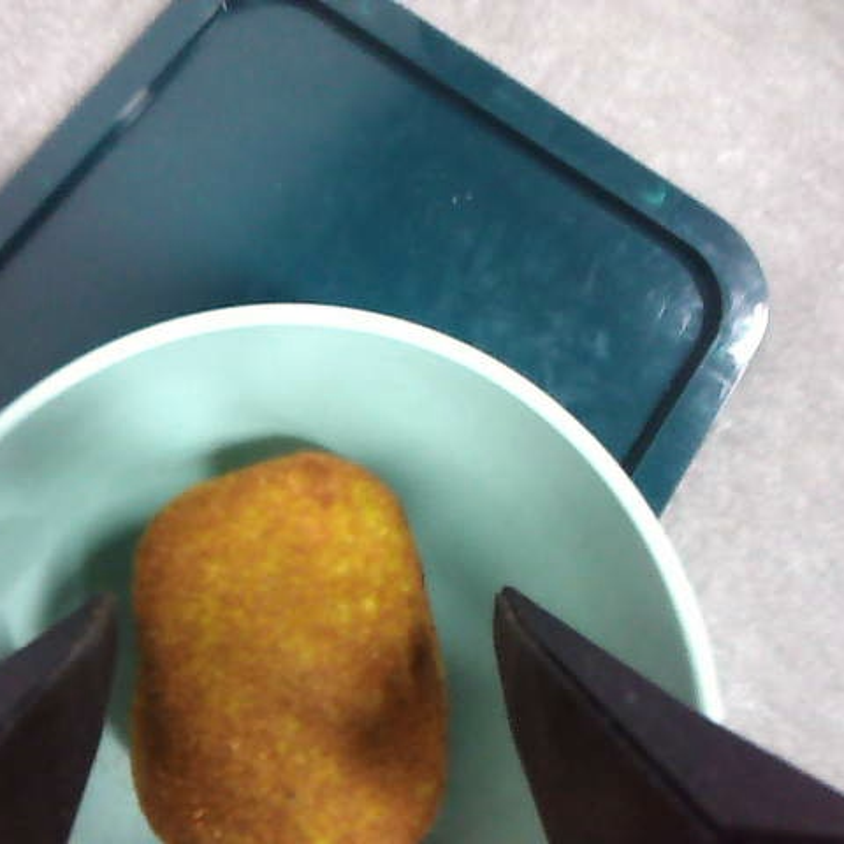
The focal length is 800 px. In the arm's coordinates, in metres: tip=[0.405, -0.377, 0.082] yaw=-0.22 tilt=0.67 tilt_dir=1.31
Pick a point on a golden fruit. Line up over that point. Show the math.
Golden fruit: at (289, 656)
Spot straight below the gripper: (315, 614)
Offset right in the image ~ -0.004 m
Offset up in the image ~ -0.006 m
Image right, in the arm's axes = (cos(yaw), sin(yaw)) = (cos(-0.22), sin(-0.22)) = (0.976, -0.218)
Image up, in the arm's axes = (-sin(yaw), cos(yaw)) = (0.218, 0.976)
Move = offset right * image right + offset up * image up = -0.004 * (0.976, -0.218) + (-0.006) * (0.218, 0.976) = (-0.005, -0.005) m
Target = tip + move = (0.405, -0.377) + (-0.005, -0.005) = (0.400, -0.382) m
Distance to move = sqrt((-0.005)**2 + (-0.005)**2) = 0.007 m
Lined up already (within 0.02 m)? 0.007 < 0.02, so yes
